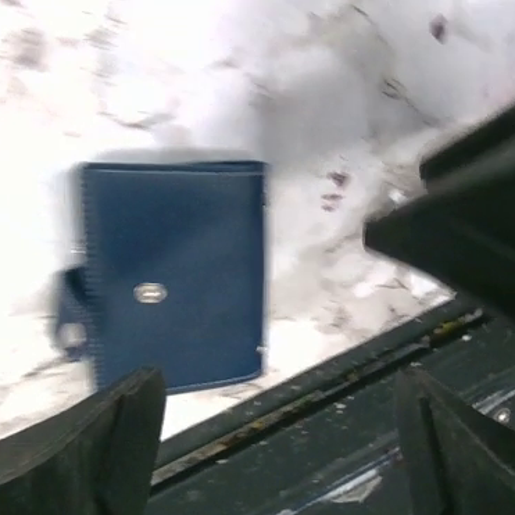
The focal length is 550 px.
**Does the hand's line of travel pass the navy-blue bifold card holder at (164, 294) at a distance of 30 mm or less? Reply YES or NO.**
NO.

**How much more forward travel do the fingers need to be level with the navy-blue bifold card holder?**
72 mm.

